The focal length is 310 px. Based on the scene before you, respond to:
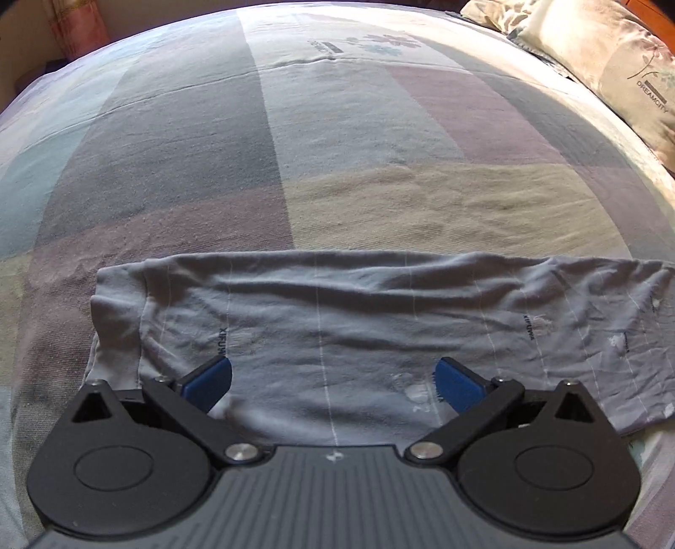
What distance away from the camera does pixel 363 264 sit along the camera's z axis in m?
0.193

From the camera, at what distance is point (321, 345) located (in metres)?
0.168

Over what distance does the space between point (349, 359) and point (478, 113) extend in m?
0.341

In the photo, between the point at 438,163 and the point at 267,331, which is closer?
the point at 267,331

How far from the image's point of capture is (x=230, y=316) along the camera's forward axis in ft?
0.565

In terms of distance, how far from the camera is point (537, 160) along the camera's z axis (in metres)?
0.283

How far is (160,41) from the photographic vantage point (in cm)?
51.4

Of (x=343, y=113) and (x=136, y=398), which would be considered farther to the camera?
(x=343, y=113)

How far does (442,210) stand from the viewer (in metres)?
0.226

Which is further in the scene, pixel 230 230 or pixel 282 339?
pixel 230 230

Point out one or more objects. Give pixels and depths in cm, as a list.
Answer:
- garment (338, 313): 17.7 cm

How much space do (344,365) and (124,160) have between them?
11.04 inches

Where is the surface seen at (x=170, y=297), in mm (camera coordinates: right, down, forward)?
(-99, 8, 171)

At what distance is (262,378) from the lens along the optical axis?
15.7 centimetres

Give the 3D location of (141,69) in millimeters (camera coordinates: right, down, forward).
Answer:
(-356, -397, 391)

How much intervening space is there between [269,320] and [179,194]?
0.132 metres

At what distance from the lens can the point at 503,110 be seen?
0.338 m

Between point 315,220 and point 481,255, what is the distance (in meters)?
0.119
